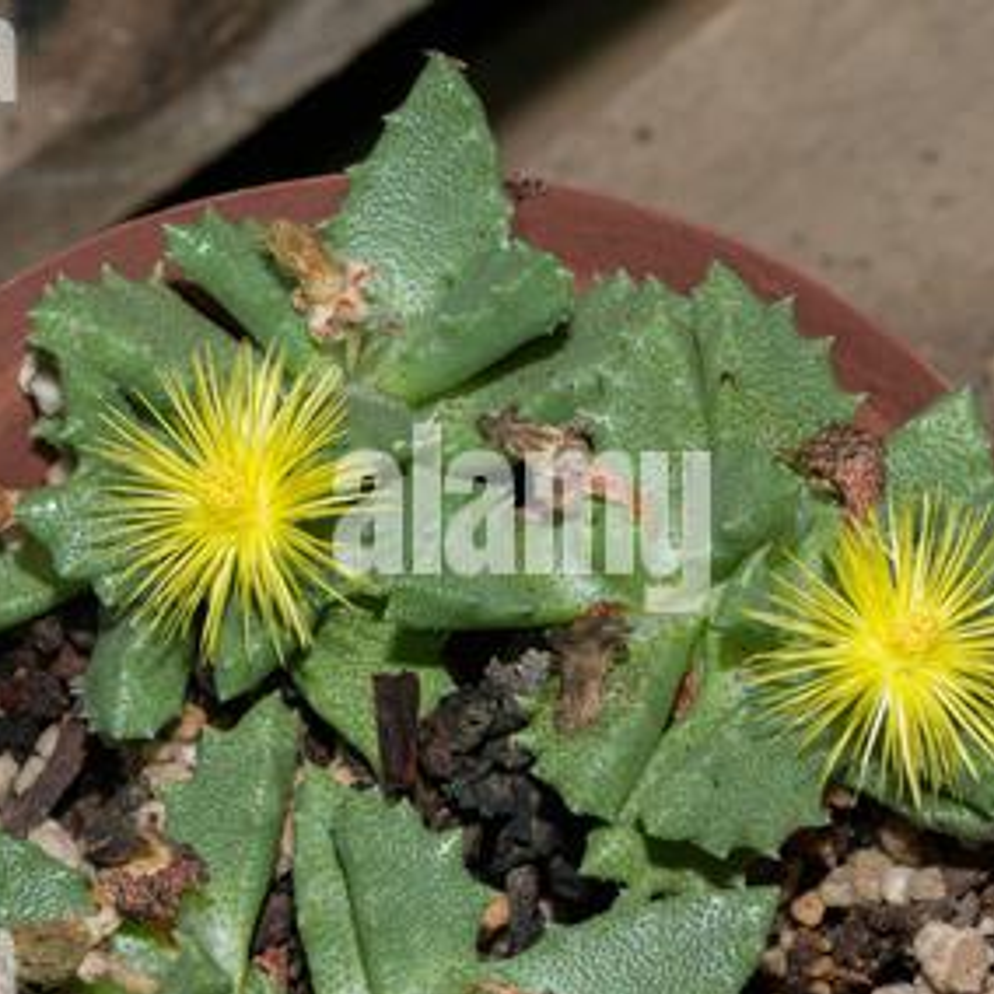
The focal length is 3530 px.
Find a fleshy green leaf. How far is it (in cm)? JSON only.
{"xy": [442, 246], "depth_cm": 34.2}
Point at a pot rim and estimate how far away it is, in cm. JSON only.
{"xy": [323, 187], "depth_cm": 35.6}
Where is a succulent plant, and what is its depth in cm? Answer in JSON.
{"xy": [628, 687], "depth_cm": 32.3}
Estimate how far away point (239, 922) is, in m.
0.327
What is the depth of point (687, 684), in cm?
33.1
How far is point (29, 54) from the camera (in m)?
0.452
